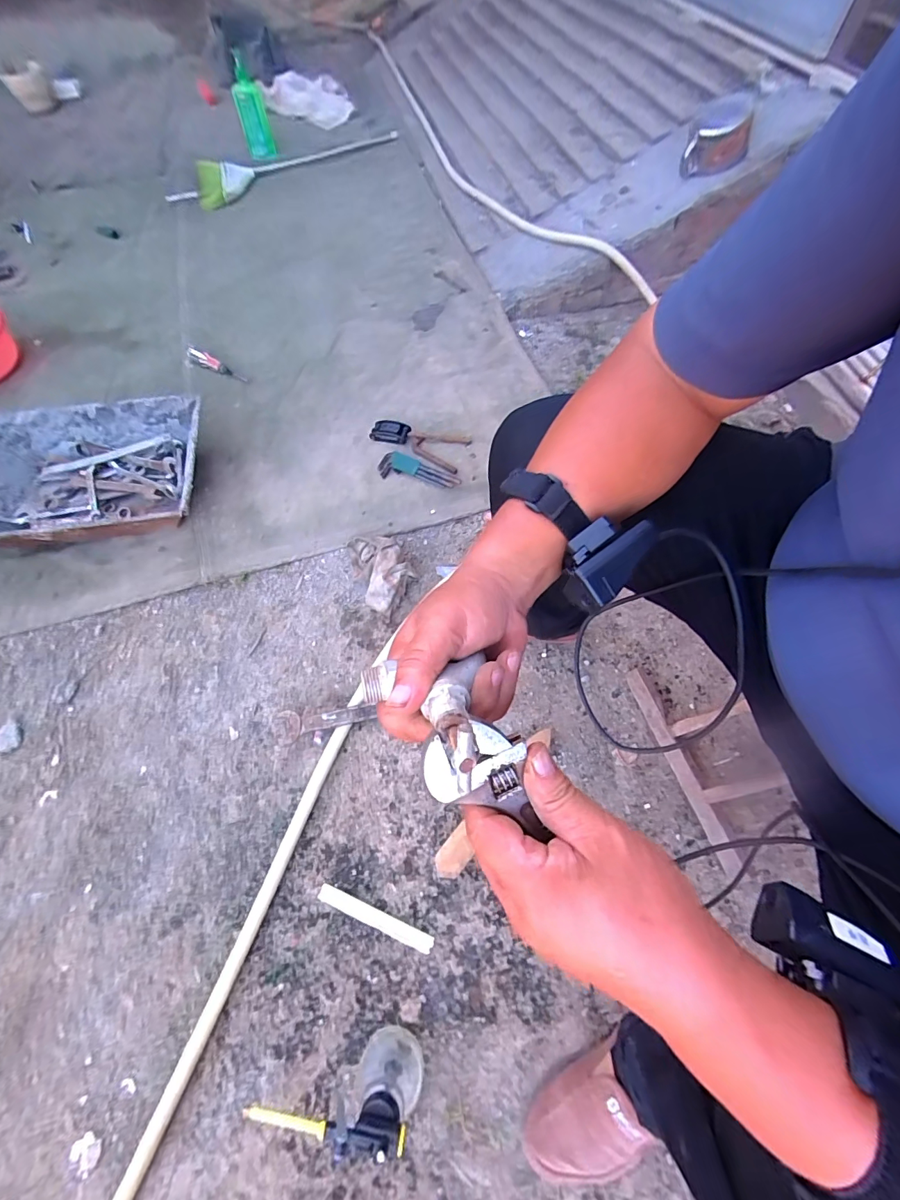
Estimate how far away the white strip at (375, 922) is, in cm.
63.2
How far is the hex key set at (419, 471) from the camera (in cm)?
96.7
